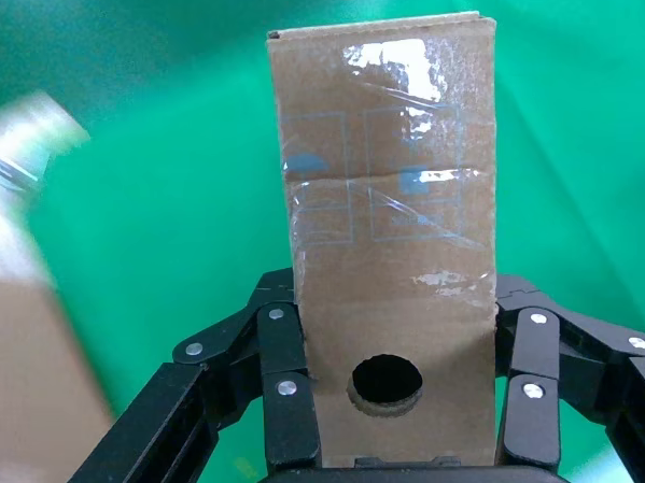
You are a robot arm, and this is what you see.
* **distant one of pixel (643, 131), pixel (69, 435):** pixel (643, 131)
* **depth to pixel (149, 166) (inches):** 20.5
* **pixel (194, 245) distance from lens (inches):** 20.5
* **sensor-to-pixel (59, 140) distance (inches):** 20.2
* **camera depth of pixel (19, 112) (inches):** 20.1
